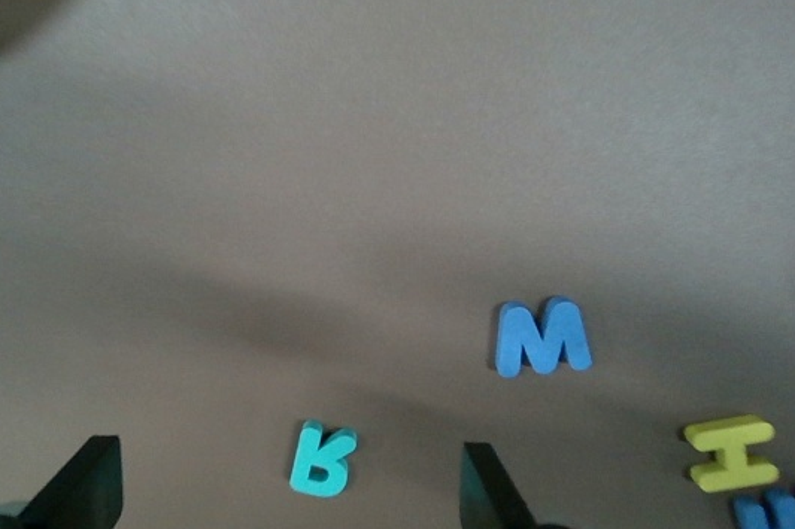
Prompt: Determine the physical width of the teal letter. [meters]
Response: 0.025

Prompt: Report the depth value at the teal letter. [meters]
Response: 0.260

